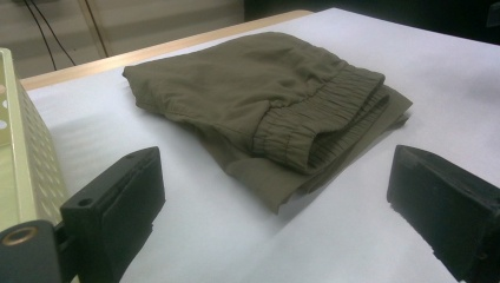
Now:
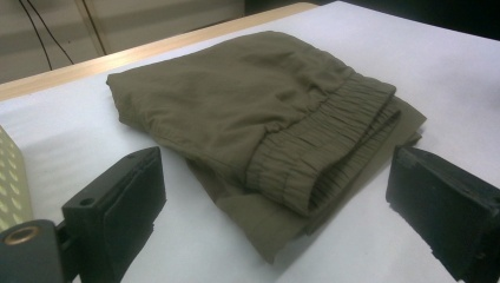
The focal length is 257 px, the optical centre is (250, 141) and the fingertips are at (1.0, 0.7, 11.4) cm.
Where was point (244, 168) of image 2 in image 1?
[252, 134]
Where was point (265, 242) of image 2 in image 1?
[271, 193]
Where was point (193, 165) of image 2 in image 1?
[205, 139]
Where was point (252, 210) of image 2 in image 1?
[259, 169]
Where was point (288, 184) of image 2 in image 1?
[290, 144]
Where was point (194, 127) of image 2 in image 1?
[206, 106]
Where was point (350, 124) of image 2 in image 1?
[344, 106]
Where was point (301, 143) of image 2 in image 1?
[300, 116]
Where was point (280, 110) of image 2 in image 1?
[281, 91]
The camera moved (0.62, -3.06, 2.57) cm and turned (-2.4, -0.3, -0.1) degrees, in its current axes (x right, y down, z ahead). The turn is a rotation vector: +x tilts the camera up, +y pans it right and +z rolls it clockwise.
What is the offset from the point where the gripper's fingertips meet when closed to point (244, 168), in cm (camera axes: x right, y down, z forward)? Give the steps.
In image 1: (252, 134)
Lens distortion: small
Corrected for the turn = (252, 134) rotated by (2.4, 0.3, 0.1) degrees = (253, 123)
Disparity in y = 123 - 168 = -45 px
Pixels from centre = 123 - 141 = -18 px
Depth = (focal length * move down - pixels from centre * move ahead) / disparity = (257 * (-3.06) - (-18) * 2.57) / (-45) = (-786.42 - (-46.26)) / (-45) = -740.16 / (-45) = 16.4 cm
Right of the camera = (x - centre x) * depth / focal length = (244 - 250) * 16.4 / 257 = -0.4 cm
Down from the camera = (y - centre y) * depth / focal length = (168 - 141) * 16.4 / 257 = 1.7 cm
Offset = (right, down, depth) - fingertips = (-0.4, 1.7, 16.4) - (1.0, 0.7, 11.4) = (-1.4, 1.0, 5.0) cm
Is that point where the fingertips would close? no
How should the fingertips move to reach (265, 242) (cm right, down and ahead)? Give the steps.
In image 1: (271, 193)
Lens distortion: small
Corrected for the turn = (271, 193) rotated by (2.4, 0.3, 0.1) degrees = (272, 182)
Disparity in y = 182 - 242 = -60 px
Pixels from centre = 182 - 141 = 41 px
Depth = (focal length * move down - pixels from centre * move ahead) / disparity = (257 * (-3.06) - 41 * 2.57) / (-60) = (-786.42 - 105.37) / (-60) = -891.79 / (-60) = 14.9 cm
Right of the camera = (x - centre x) * depth / focal length = (265 - 250) * 14.9 / 257 = 0.9 cm
Down from the camera = (y - centre y) * depth / focal length = (242 - 141) * 14.9 / 257 = 5.9 cm
Offset = (right, down, depth) - fingertips = (0.9, 5.9, 14.9) - (1.0, 0.7, 11.4) = (-0.1, 5.2, 3.5) cm
Is that point where the fingertips would close? no
